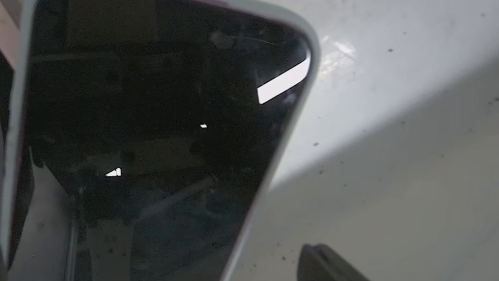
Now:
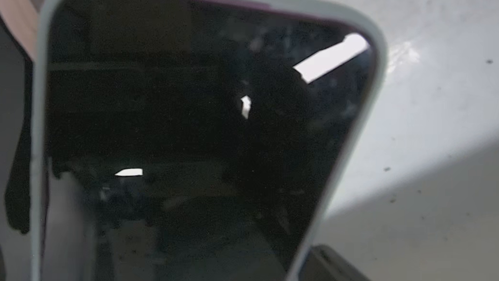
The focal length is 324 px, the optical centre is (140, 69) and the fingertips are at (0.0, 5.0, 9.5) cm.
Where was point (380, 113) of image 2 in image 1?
[313, 98]
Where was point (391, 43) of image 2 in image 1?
[320, 38]
